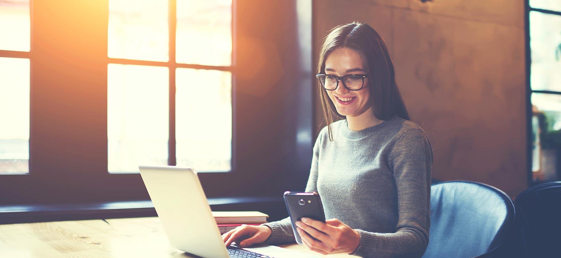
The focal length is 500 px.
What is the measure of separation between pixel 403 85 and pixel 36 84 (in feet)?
6.56

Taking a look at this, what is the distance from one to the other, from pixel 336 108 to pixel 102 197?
4.67ft

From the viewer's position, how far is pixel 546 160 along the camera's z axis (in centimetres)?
354

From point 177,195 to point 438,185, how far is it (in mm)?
1052

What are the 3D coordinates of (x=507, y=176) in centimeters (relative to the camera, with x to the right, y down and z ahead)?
(154, 32, 337)

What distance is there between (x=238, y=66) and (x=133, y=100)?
24.2 inches

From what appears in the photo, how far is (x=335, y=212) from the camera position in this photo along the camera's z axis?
5.53ft

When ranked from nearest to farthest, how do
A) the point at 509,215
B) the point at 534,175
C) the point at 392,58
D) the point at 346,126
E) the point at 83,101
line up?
the point at 509,215, the point at 346,126, the point at 83,101, the point at 392,58, the point at 534,175

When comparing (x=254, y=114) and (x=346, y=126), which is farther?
(x=254, y=114)

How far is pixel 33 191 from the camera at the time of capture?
2.37 meters

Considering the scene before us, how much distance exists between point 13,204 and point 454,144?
8.28 feet

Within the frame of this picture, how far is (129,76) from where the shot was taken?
2.59 meters

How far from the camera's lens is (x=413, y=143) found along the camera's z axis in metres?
1.48

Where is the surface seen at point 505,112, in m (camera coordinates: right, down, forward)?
(1.54, -0.11, 3.39)

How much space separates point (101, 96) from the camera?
8.21ft

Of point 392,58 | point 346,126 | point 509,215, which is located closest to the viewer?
point 509,215

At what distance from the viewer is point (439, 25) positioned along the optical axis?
10.3 feet

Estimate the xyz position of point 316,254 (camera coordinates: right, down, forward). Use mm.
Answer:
(98, 338, 1338)

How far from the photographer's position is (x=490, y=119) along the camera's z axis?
3.33 m

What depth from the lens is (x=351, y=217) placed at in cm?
161

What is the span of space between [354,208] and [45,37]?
173cm

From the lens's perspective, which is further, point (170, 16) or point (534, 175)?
point (534, 175)

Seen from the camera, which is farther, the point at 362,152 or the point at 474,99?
the point at 474,99
